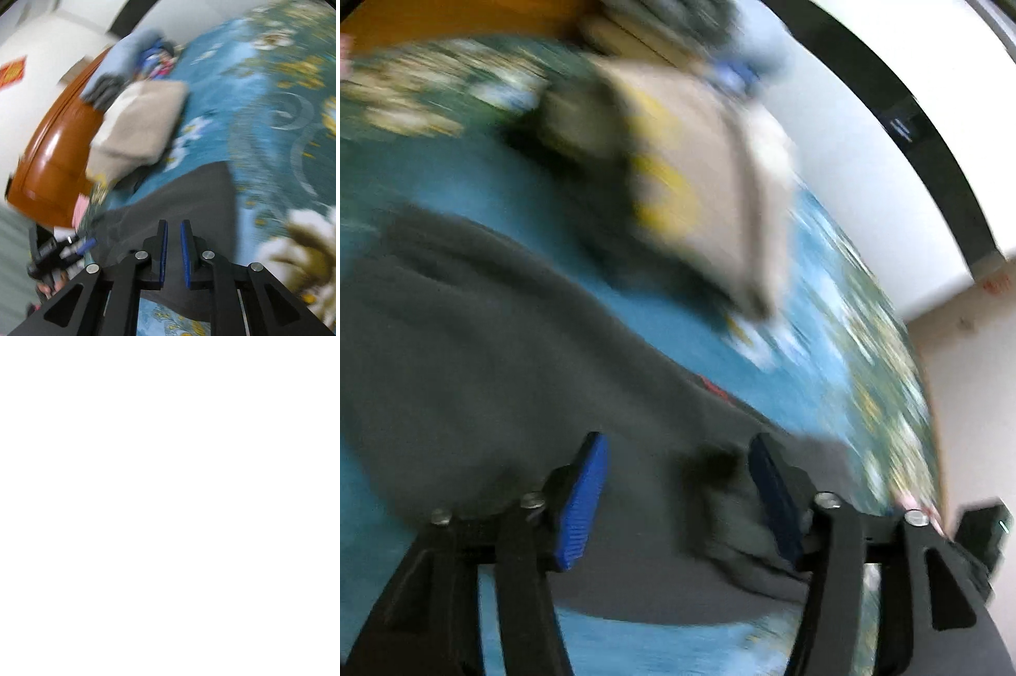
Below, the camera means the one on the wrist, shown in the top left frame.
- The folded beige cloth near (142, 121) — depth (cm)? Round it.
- I'd estimate 39 centimetres.
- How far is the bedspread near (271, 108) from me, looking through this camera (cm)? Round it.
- The camera is 20 centimetres from the bedspread near (271, 108).
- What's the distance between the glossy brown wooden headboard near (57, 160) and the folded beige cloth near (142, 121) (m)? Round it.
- My estimate is 0.85 metres.
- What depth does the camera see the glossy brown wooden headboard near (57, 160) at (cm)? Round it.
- Its depth is about 89 centimetres.
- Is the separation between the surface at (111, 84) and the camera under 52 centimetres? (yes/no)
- No.
